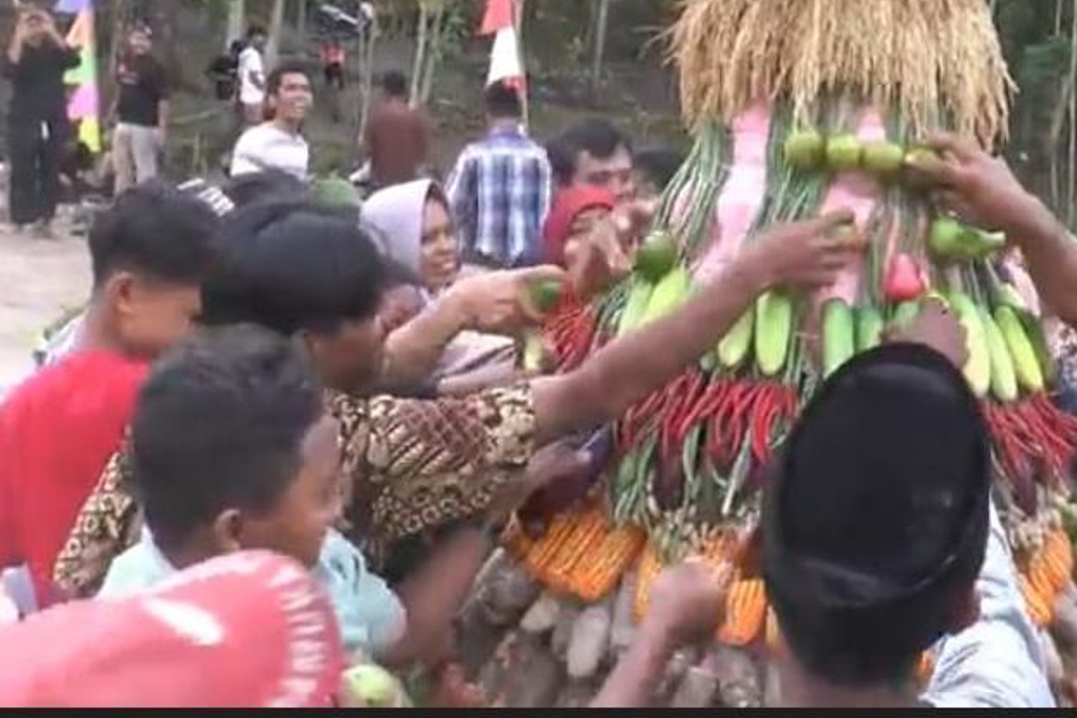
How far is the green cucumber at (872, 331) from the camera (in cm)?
220.5
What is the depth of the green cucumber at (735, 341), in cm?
222.9
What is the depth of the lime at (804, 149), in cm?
223.6
